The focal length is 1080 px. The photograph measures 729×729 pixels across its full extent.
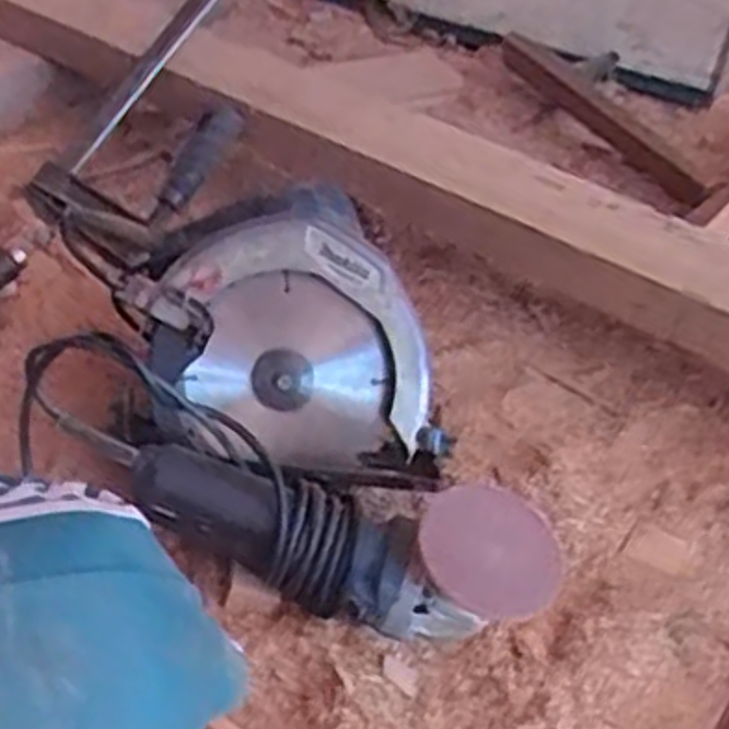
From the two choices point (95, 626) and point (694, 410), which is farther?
point (694, 410)

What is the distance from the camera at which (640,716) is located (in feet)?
2.353

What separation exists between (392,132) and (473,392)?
0.244 metres

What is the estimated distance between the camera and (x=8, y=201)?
3.498 feet

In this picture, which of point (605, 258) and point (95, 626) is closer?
point (95, 626)

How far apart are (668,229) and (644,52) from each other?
1.468 ft

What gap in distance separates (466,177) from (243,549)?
0.406m

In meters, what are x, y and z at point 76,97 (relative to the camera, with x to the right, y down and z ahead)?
(-0.308, -0.284, 1.149)

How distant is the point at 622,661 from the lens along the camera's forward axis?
738 mm

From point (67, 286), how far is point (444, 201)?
1.142 feet

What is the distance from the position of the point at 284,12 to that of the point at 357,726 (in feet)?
3.486

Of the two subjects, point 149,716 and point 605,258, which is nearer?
point 149,716

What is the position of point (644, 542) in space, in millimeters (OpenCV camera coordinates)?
(205, 134, 823)

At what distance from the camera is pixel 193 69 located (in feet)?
3.511

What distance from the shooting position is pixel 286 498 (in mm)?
712

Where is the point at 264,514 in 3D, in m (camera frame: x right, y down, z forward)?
(-0.067, 0.100, 0.708)

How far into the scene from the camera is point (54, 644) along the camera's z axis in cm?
32.9

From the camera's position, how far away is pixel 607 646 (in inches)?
29.20

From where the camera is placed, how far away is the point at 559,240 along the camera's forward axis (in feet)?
3.047

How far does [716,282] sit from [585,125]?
0.435m

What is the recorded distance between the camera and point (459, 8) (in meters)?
1.436

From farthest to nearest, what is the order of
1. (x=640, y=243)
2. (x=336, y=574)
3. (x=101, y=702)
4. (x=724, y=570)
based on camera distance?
(x=640, y=243) → (x=724, y=570) → (x=336, y=574) → (x=101, y=702)

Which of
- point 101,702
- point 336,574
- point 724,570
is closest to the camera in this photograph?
point 101,702
